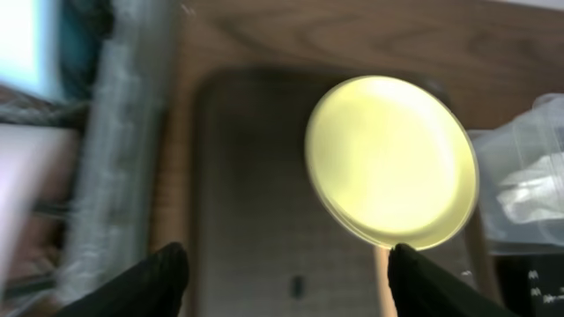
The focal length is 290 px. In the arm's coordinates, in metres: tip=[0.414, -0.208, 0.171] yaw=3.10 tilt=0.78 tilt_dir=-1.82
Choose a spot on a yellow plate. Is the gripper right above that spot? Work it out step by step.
Yellow plate: pixel (390, 158)
Spot straight below the gripper: (243, 253)
Error right in the picture ≈ 0.156 m
Error up in the picture ≈ 0.099 m
Picture right, in the arm's axes = (cos(yaw), sin(yaw)) = (cos(3.10), sin(3.10)) = (-0.999, 0.042)
Picture up, in the arm's axes = (-sin(yaw), cos(yaw)) = (-0.042, -0.999)
Move = error right × picture right + error up × picture up = 0.156 × (-0.999, 0.042) + 0.099 × (-0.042, -0.999) = (-0.160, -0.092) m
Goal = tip + move = (0.414, -0.208) + (-0.160, -0.092) = (0.254, -0.300) m
Length of the move = √((-0.160)² + (-0.092)²) = 0.185 m
Lined up (within 0.02 m)? 0.185 ≥ 0.02, so no
